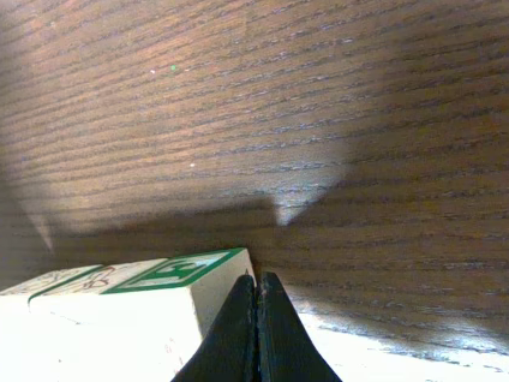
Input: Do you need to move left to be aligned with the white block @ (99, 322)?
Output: yep
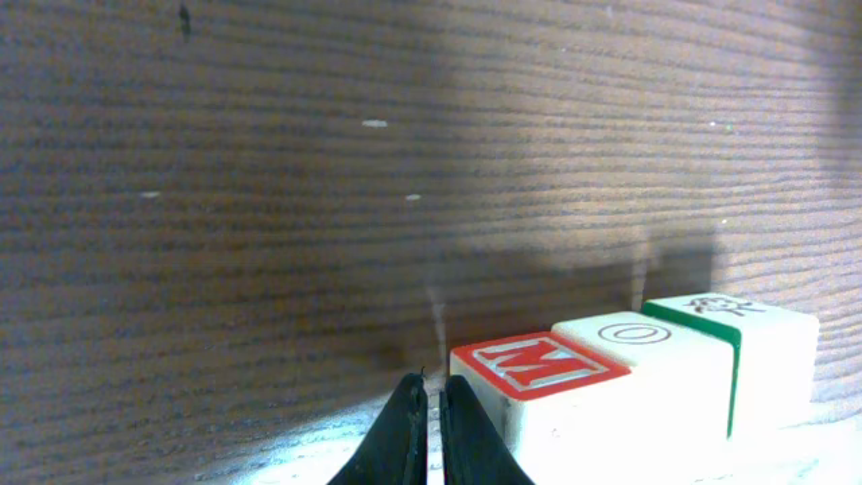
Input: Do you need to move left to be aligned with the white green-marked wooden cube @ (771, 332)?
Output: nope
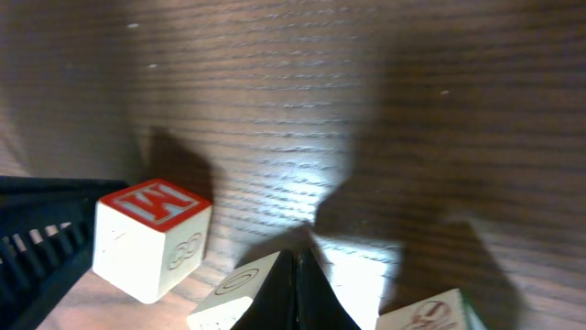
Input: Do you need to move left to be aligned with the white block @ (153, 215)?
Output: yep
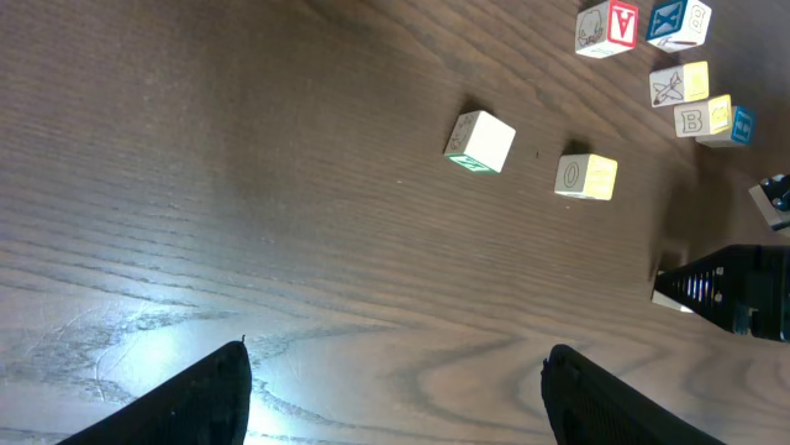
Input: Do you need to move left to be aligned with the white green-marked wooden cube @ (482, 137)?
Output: nope
